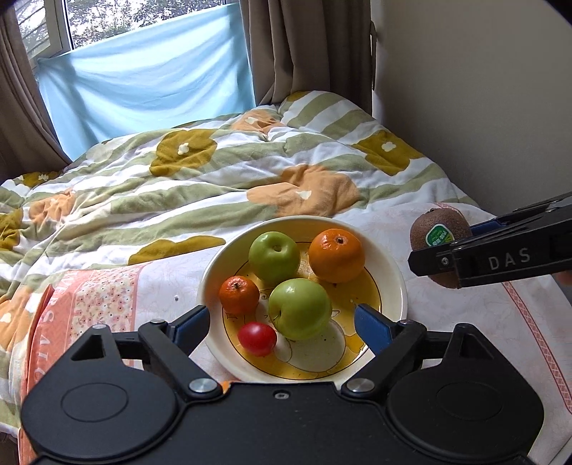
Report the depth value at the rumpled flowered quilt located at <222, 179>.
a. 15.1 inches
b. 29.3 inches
b.
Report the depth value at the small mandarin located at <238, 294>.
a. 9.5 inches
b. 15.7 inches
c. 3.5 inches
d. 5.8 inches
a.
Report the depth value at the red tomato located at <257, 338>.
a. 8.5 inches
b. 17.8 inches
a.
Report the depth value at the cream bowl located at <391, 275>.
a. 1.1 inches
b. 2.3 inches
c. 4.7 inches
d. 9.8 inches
d.
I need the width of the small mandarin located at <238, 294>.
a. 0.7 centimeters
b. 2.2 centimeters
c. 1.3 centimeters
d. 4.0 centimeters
d.
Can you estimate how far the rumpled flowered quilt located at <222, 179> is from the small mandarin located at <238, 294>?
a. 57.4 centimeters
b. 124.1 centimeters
a.
